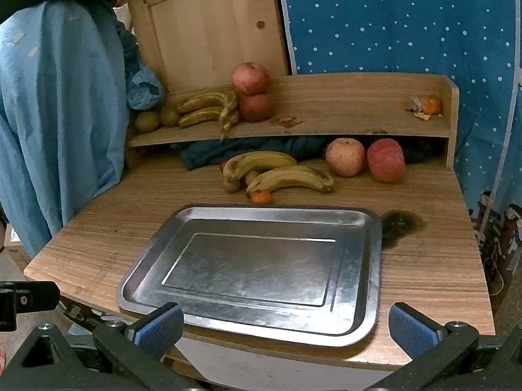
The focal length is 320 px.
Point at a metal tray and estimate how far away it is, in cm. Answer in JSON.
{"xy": [295, 274], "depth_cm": 38.0}
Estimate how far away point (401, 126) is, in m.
0.489
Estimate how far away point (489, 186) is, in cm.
56.4
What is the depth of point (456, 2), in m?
0.370
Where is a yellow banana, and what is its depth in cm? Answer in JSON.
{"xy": [286, 176], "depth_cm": 49.7}
